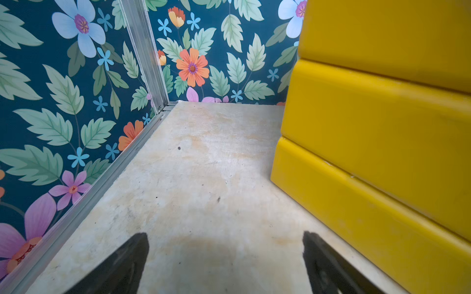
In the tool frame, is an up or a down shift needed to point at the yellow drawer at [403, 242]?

Down.

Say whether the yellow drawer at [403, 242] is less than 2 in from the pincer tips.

No.

